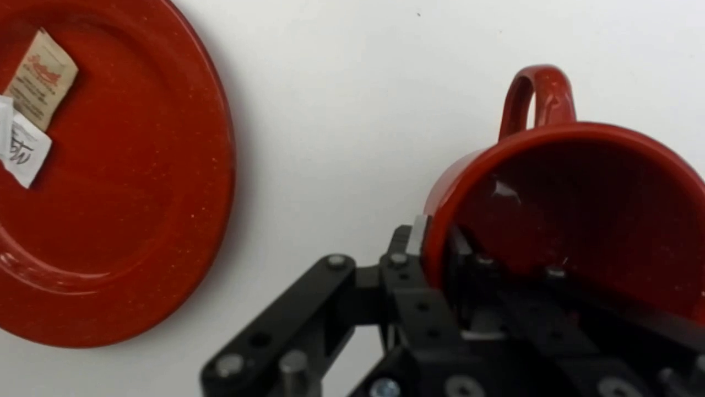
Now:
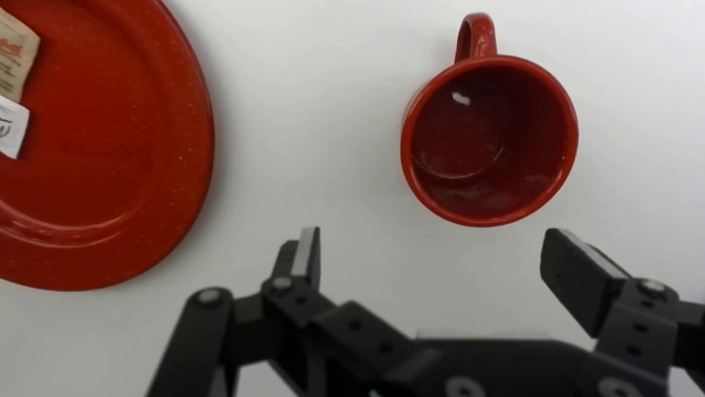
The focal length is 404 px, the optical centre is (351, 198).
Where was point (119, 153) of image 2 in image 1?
[131, 199]
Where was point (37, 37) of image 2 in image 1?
[76, 68]
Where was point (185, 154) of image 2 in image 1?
[198, 213]
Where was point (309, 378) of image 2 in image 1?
on the gripper
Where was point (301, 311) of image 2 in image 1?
on the gripper
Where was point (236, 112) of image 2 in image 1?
[264, 174]
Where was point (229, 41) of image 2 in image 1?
[270, 96]
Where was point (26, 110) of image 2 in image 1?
[49, 140]
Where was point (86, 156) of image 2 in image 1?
[97, 197]
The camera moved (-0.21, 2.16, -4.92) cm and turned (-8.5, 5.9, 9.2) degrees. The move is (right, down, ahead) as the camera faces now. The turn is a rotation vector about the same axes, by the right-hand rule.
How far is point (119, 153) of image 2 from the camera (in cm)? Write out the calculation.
In image 1: (131, 199)
Lens distortion: small
Without the rotation = (131, 199) rotated by (8.5, -5.9, -9.2) degrees = (71, 178)
Shift in x = 71 − 119 = -48 px
Pixels from centre = 71 − 351 = -280 px
Depth = (focal length × move right − pixels from centre × move ahead) ÷ shift = (404 × (-0.21) − (-280) × (-4.92)) ÷ (-48) = (-84.84 − 1377.6) ÷ (-48) = -1462.44 ÷ (-48) = 30.5 cm
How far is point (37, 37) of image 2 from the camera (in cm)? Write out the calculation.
In image 1: (76, 68)
Lens distortion: small
Without the rotation = (76, 68) rotated by (8.5, -5.9, -9.2) degrees = (-34, 41)
Shift in x = -34 − 37 = -71 px
Pixels from centre = -34 − 351 = -385 px
Depth = (focal length × move right − pixels from centre × move ahead) ÷ shift = (404 × (-0.21) − (-385) × (-4.92)) ÷ (-71) = (-84.84 − 1894.2) ÷ (-71) = -1979.04 ÷ (-71) = 27.9 cm
